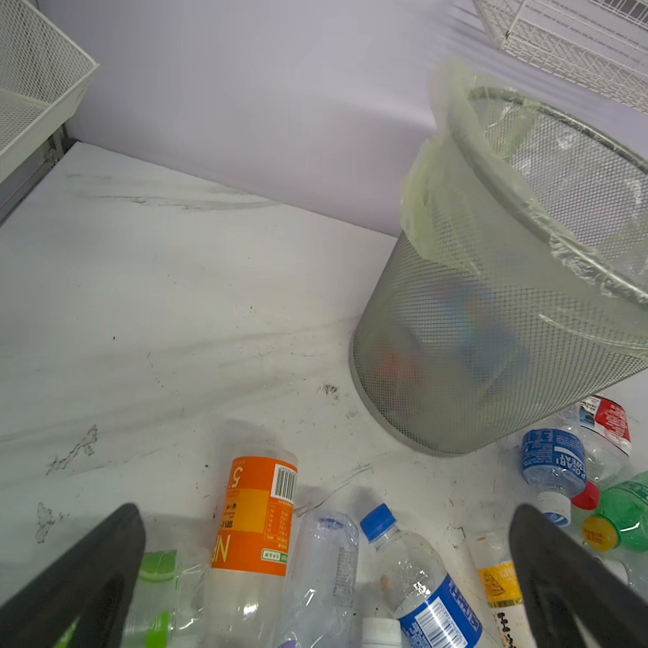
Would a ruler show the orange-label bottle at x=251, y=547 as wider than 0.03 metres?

Yes.

